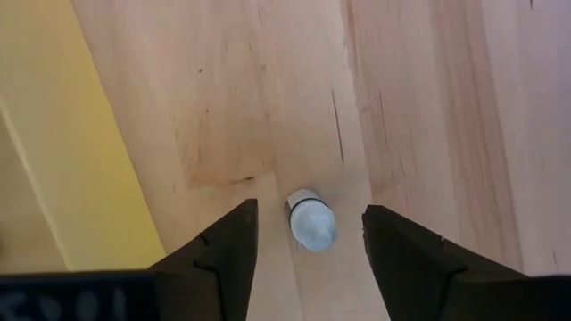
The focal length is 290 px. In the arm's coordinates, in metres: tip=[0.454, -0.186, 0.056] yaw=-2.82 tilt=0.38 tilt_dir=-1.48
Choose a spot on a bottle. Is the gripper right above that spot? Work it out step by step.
Bottle: at (312, 218)
Going straight down, the gripper lands at: (314, 213)
Gap right in the picture: about 0.000 m
Gap up in the picture: about -0.001 m
Picture right, in the arm's axes = (cos(yaw), sin(yaw)) = (cos(-2.82), sin(-2.82)) = (-0.949, -0.316)
Picture up, in the arm's axes = (-sin(yaw), cos(yaw)) = (0.316, -0.949)
Move = gap right * picture right + gap up * picture up = 0.000 * (-0.949, -0.316) + (-0.001) * (0.316, -0.949) = (0.000, 0.001) m
Goal = tip + move = (0.454, -0.186) + (0.000, 0.001) = (0.454, -0.185) m
Length of the move = sqrt(0.000^2 + 0.001^2) = 0.001 m
Lined up (within 0.02 m)? 0.001 < 0.02, so yes
